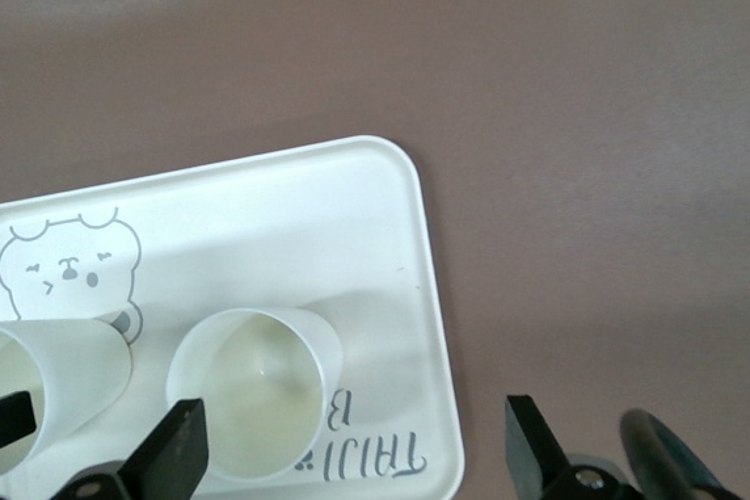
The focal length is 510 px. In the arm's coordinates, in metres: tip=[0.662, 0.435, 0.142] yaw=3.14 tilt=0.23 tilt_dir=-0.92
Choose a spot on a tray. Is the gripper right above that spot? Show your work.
Tray: at (314, 227)
Spot straight below the gripper: (402, 336)
Gap right in the image ~ -0.053 m
Gap up in the image ~ 0.065 m
Image right, in the arm's axes = (cos(yaw), sin(yaw)) = (cos(3.14), sin(3.14)) = (-1.000, 0.002)
Image up, in the arm's axes = (-sin(yaw), cos(yaw)) = (-0.002, -1.000)
Move = gap right * image right + gap up * image up = -0.053 * (-1.000, 0.002) + 0.065 * (-0.002, -1.000) = (0.053, -0.065) m
Target = tip + move = (0.662, 0.435) + (0.053, -0.065) = (0.715, 0.370) m
Distance to move = sqrt(0.053**2 + (-0.065)**2) = 0.084 m
Lined up (within 0.02 m)? 0.084 >= 0.02, so no
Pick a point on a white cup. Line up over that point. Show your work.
White cup: at (264, 365)
Spot straight below the gripper: (402, 336)
Gap right in the image ~ -0.083 m
Gap up in the image ~ -0.017 m
Image right, in the arm's axes = (cos(yaw), sin(yaw)) = (cos(3.14), sin(3.14)) = (-1.000, 0.002)
Image up, in the arm's axes = (-sin(yaw), cos(yaw)) = (-0.002, -1.000)
Move = gap right * image right + gap up * image up = -0.083 * (-1.000, 0.002) + (-0.017) * (-0.002, -1.000) = (0.083, 0.017) m
Target = tip + move = (0.662, 0.435) + (0.083, 0.017) = (0.745, 0.452) m
Distance to move = sqrt(0.083**2 + 0.017**2) = 0.085 m
Lined up to begin with (within 0.02 m)? 0.085 >= 0.02, so no
